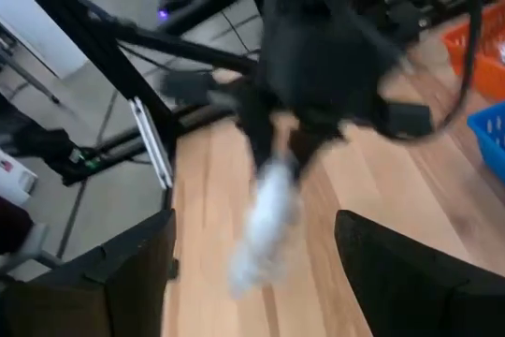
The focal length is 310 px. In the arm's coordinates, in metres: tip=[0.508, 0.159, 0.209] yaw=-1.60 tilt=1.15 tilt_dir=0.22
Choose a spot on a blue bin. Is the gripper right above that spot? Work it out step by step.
Blue bin: pixel (498, 124)
Going straight down, the gripper lands: below the picture
Offset right in the picture ≈ 0.166 m
Offset up in the picture ≈ 0.152 m
Picture right, in the arm's axes = (cos(yaw), sin(yaw)) = (cos(-1.60), sin(-1.60)) = (-0.029, -1.000)
Picture up, in the arm's axes = (-sin(yaw), cos(yaw)) = (1.000, -0.029)
Move = offset right * picture right + offset up * picture up = 0.166 * (-0.029, -1.000) + 0.152 * (1.000, -0.029) = (0.147, -0.170) m
Target = tip + move = (0.508, 0.159) + (0.147, -0.170) = (0.655, -0.011) m
Length of the move = sqrt(0.147^2 + (-0.170)^2) = 0.225 m
Lined up (within 0.02 m)? 0.225 >= 0.02, so no
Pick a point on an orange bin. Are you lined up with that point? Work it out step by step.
Orange bin: pixel (500, 82)
Going straight down, the gripper lands: below the picture
Offset right in the picture ≈ 0.192 m
Offset up in the picture ≈ 0.203 m
Picture right, in the arm's axes = (cos(yaw), sin(yaw)) = (cos(-1.60), sin(-1.60)) = (-0.029, -1.000)
Picture up, in the arm's axes = (-sin(yaw), cos(yaw)) = (1.000, -0.029)
Move = offset right * picture right + offset up * picture up = 0.192 * (-0.029, -1.000) + 0.203 * (1.000, -0.029) = (0.197, -0.198) m
Target = tip + move = (0.508, 0.159) + (0.197, -0.198) = (0.705, -0.039) m
Length of the move = sqrt(0.197^2 + (-0.198)^2) = 0.279 m
Lined up (within 0.02 m)? 0.279 >= 0.02, so no
